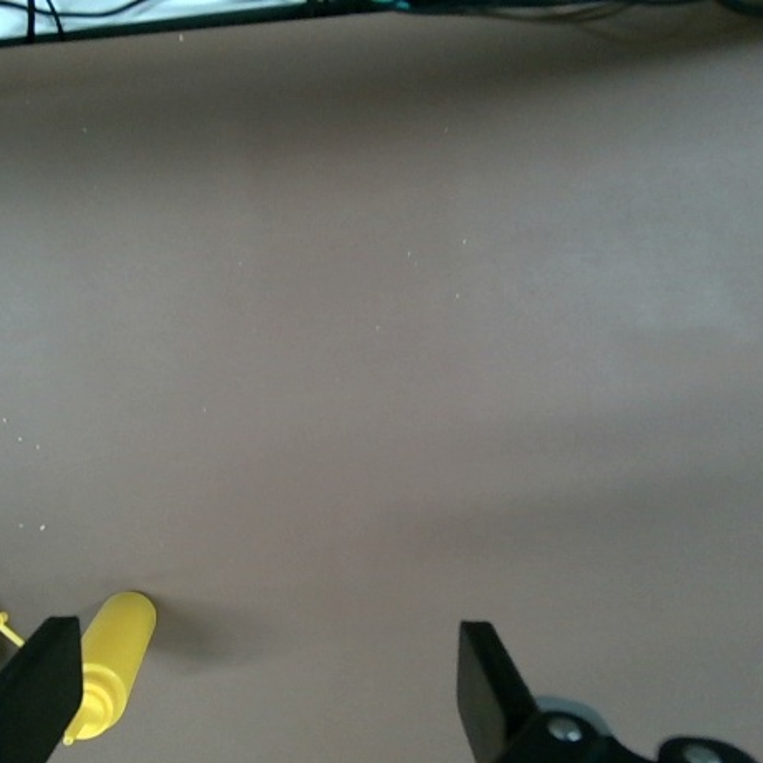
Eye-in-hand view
Question: What planar nudge makes the fingers point straight at the yellow squeeze bottle at (118,637)?
1: right 0.132 meters and down 0.147 meters 2: right 0.132 meters and up 0.147 meters 3: left 0.132 meters and up 0.147 meters 4: left 0.132 meters and down 0.147 meters
Answer: 4

Question: What's the approach-axis offset to the yellow squeeze bottle at (118,637) from the fingertips?
1: 0.063 meters 2: 0.287 meters 3: 0.134 meters
Answer: 2

